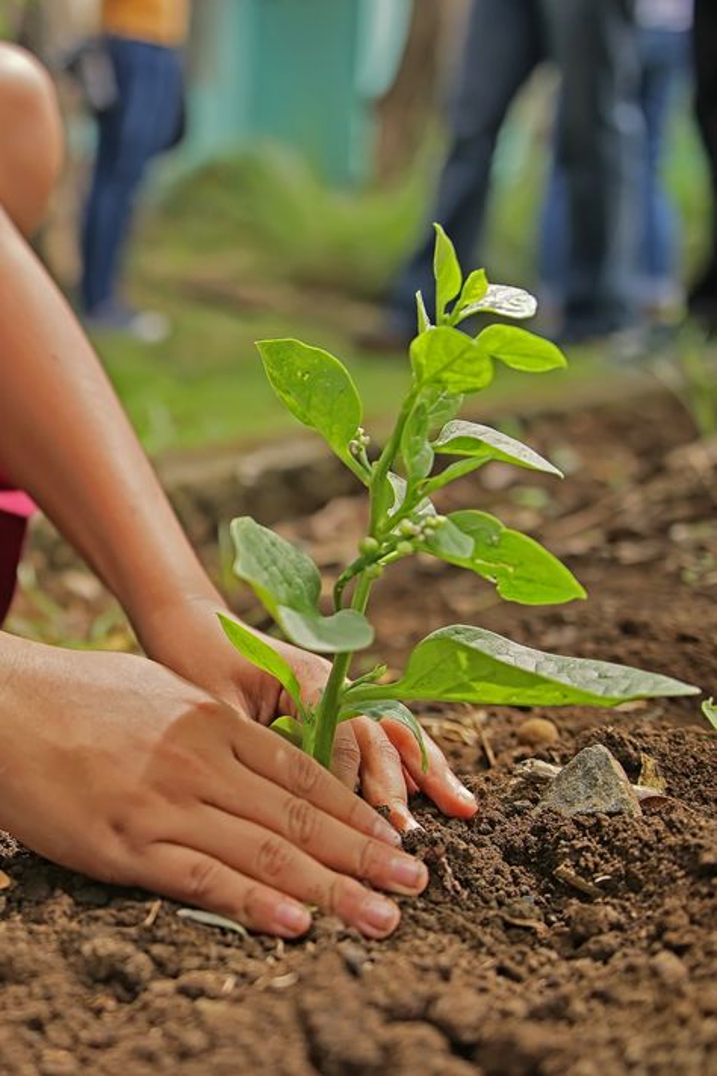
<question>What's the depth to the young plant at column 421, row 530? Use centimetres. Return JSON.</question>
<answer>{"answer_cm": 81.3}</answer>
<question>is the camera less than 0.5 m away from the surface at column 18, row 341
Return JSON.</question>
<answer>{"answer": false}</answer>
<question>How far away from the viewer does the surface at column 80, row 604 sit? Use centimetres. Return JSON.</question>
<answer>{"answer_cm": 122.5}</answer>
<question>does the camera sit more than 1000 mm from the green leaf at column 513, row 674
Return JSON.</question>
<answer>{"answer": false}</answer>
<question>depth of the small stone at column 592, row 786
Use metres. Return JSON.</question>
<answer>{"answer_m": 0.876}</answer>
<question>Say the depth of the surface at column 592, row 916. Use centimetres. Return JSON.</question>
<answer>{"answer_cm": 82.5}</answer>
